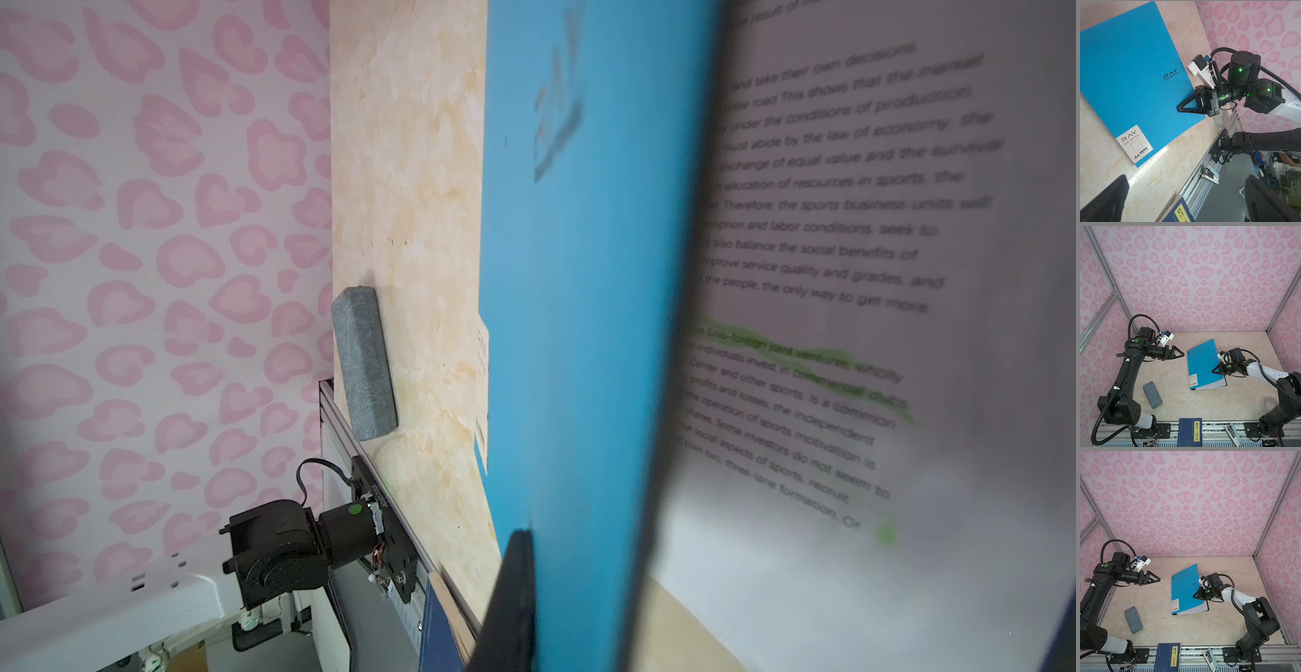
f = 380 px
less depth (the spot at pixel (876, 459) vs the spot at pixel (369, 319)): The spot at pixel (876, 459).
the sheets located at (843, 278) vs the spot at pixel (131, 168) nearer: The sheets located at (843, 278).
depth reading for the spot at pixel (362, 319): 42.0 cm.
